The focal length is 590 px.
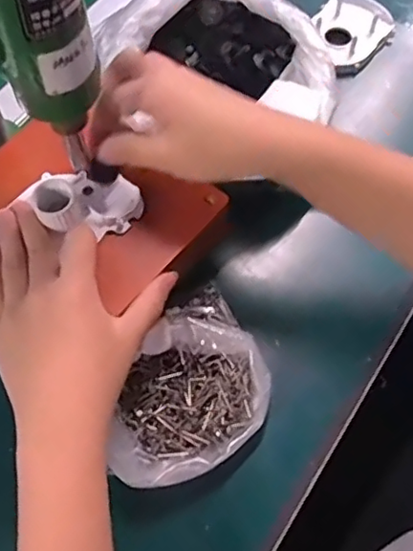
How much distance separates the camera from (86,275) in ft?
1.077

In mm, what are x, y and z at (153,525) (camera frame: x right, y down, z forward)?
(-32, 150, 362)

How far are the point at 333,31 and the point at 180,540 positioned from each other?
17.27 inches

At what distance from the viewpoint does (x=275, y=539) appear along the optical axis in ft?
1.243

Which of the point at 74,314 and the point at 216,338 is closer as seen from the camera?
the point at 74,314

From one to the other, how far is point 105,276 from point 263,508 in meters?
0.177

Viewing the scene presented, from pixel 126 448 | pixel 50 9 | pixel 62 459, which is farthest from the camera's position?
pixel 126 448

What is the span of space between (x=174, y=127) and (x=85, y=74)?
0.215 feet

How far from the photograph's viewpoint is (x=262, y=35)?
47.3 centimetres

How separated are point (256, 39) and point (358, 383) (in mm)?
276

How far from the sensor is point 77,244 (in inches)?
13.17

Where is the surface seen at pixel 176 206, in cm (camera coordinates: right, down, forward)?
(-2.0, -4.6, 38.7)

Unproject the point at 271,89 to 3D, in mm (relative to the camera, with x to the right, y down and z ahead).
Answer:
(48, -140, 444)

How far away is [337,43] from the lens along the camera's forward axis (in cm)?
53.4

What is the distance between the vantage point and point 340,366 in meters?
0.434

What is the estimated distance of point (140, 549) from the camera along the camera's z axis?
351mm

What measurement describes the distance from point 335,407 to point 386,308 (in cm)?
8.0

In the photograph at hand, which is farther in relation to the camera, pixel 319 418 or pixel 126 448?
pixel 319 418

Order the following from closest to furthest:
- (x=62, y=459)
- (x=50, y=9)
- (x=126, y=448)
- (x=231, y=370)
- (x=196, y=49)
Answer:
(x=50, y=9)
(x=62, y=459)
(x=126, y=448)
(x=231, y=370)
(x=196, y=49)

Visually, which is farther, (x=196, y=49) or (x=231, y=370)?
(x=196, y=49)

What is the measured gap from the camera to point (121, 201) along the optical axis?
1.256ft

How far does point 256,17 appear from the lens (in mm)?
481

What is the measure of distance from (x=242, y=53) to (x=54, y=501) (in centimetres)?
35.4
